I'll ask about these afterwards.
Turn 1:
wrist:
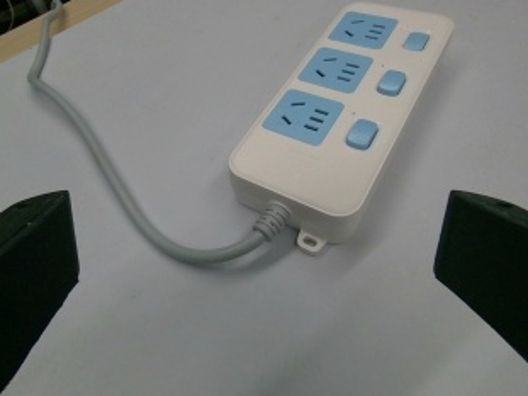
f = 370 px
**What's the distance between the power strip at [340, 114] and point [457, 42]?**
Approx. 125 mm

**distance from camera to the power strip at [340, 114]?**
Approx. 202 mm

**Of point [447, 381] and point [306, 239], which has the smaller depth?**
Point [447, 381]

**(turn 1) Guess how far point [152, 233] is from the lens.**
Approx. 197 mm

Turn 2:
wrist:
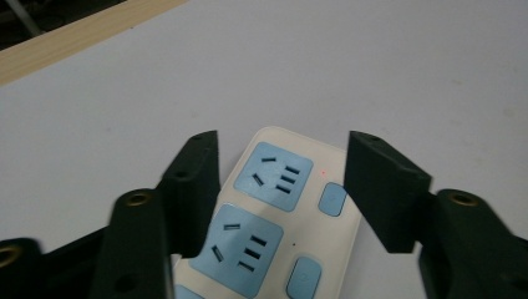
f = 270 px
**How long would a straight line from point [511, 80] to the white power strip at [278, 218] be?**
Approx. 236 mm

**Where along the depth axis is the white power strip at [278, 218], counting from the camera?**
Approx. 135 mm

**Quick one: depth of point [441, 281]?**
Approx. 64 mm

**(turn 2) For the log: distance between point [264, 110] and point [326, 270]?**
Approx. 126 mm

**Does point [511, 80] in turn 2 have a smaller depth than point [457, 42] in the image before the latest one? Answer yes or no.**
Yes

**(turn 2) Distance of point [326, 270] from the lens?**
Approx. 121 mm

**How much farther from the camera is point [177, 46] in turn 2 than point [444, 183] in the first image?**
55 mm

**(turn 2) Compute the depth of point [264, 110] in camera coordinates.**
Approx. 210 mm

